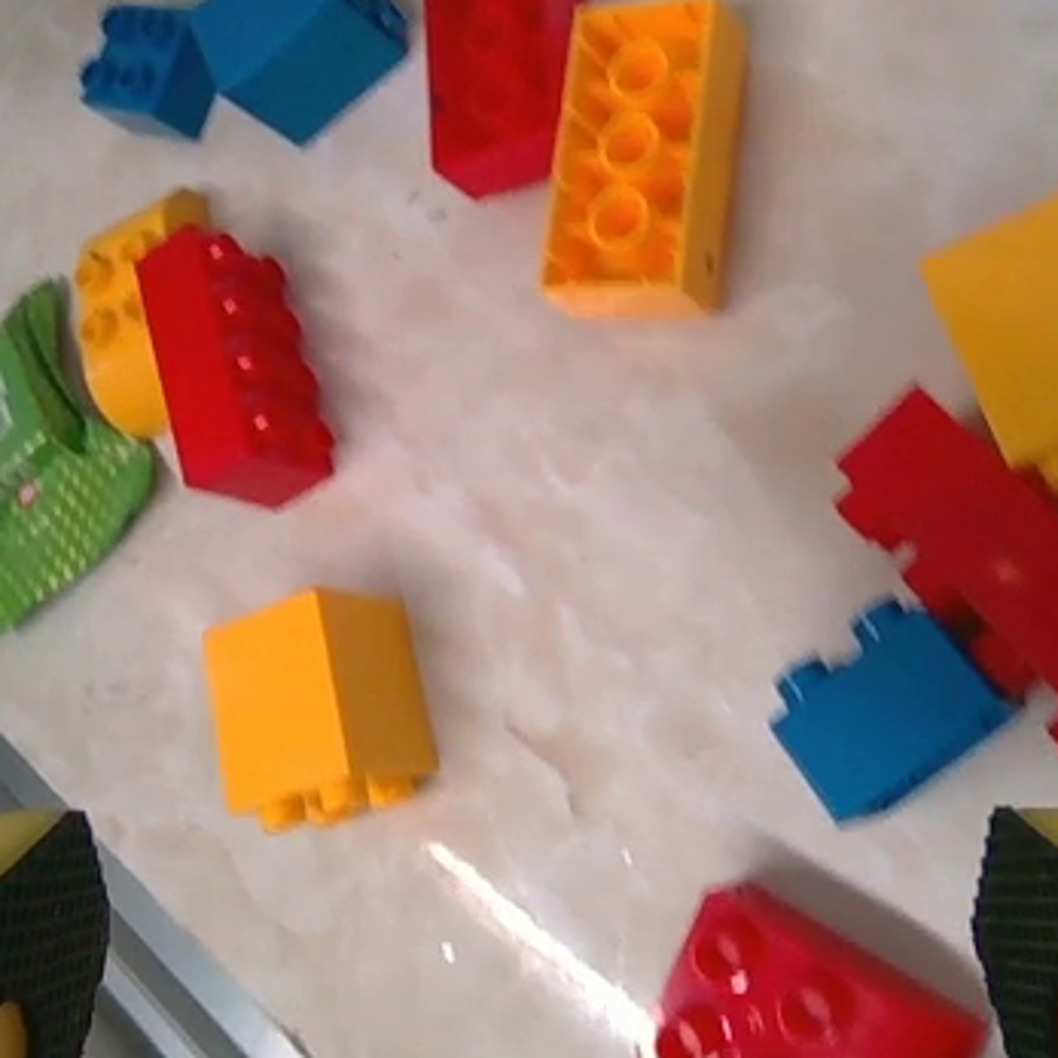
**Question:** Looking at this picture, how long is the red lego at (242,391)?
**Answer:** Around 6.6 centimetres long.

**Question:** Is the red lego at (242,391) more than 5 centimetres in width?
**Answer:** no

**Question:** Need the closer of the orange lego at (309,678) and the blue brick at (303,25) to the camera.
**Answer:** The orange lego sits closer.

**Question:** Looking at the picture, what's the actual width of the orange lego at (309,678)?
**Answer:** roughly 4.3 centimetres

